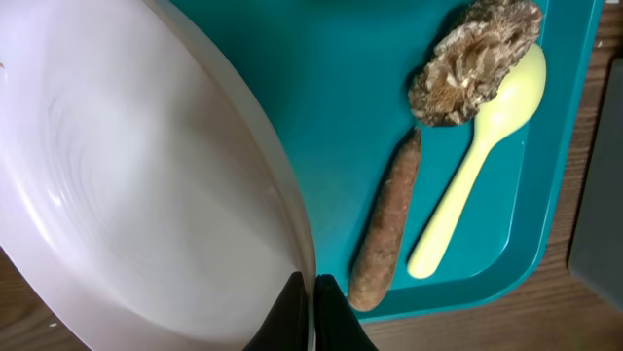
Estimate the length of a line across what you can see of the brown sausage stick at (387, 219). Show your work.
Real size ~ 2.0 cm
Endpoints: (373, 214), (404, 225)
Apparent size = sqrt((404 - 373)**2 + (225 - 214)**2) = 33 px
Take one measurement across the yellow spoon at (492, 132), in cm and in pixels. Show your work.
Real size ~ 15.2 cm
Endpoints: (407, 268), (542, 53)
Apparent size = sqrt((542 - 407)**2 + (268 - 53)**2) = 254 px
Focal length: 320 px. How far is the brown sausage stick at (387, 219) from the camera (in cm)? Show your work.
Distance from the camera = focal length * real size / apparent size = 320 * 2.0 / 33 = 19.4 cm
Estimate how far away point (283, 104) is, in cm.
17.4
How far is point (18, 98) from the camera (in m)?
0.112
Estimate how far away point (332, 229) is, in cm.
21.2
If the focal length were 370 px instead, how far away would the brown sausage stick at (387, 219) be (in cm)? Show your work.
Distance from the camera = focal length * real size / apparent size = 370 * 2.0 / 33 = 22.4 cm
